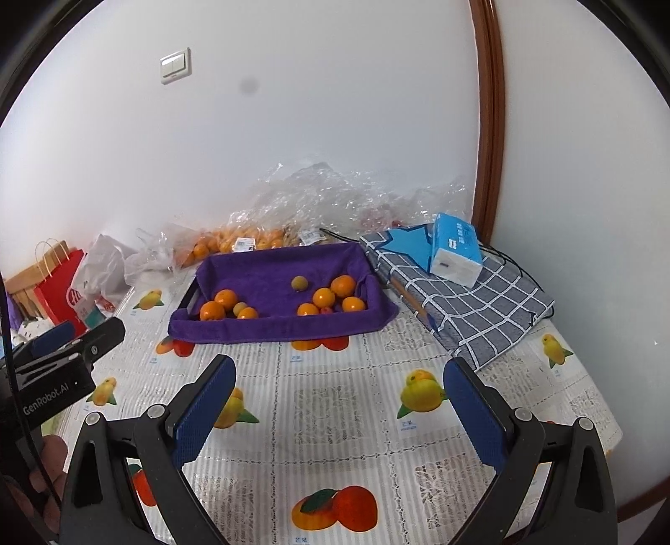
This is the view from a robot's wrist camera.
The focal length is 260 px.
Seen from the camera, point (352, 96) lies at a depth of 49 cm.
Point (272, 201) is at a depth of 60 cm.
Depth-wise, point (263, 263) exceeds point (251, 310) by 14 cm.
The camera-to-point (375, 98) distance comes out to 50 cm.
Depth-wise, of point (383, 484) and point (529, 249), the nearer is point (383, 484).
